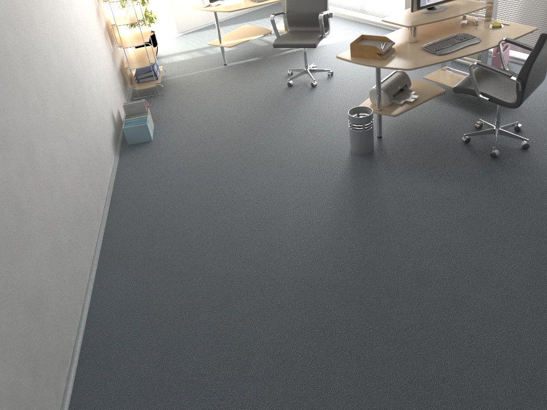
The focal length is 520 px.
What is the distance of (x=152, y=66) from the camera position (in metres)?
6.25

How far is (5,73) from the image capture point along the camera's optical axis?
9.71ft

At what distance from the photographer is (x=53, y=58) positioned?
3.83 metres

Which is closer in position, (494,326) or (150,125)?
(494,326)

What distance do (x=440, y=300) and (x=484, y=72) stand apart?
216 cm

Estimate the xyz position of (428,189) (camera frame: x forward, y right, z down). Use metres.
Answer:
(4.01, 1.20, -0.12)

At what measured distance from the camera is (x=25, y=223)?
2.85 meters

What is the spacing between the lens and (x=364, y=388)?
107 inches

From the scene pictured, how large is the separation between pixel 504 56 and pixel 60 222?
4.66m

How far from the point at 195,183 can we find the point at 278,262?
1.32 metres

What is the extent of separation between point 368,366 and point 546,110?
127 inches

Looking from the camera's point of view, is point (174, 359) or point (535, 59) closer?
point (174, 359)

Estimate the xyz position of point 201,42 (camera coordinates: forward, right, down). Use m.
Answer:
(7.58, -1.04, -2.37)

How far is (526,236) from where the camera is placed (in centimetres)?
346

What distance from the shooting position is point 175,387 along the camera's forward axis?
2.89 meters

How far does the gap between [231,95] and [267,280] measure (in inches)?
120

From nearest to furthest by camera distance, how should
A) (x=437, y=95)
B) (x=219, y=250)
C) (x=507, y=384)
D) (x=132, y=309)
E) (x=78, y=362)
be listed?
(x=507, y=384) → (x=78, y=362) → (x=132, y=309) → (x=219, y=250) → (x=437, y=95)

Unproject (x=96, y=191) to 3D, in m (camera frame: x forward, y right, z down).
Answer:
(4.27, -1.44, -0.11)

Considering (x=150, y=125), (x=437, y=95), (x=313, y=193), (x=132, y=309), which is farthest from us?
(x=150, y=125)

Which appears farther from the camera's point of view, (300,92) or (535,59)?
(300,92)

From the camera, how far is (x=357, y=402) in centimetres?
267

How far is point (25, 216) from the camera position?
9.42ft

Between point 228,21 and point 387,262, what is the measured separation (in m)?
5.97
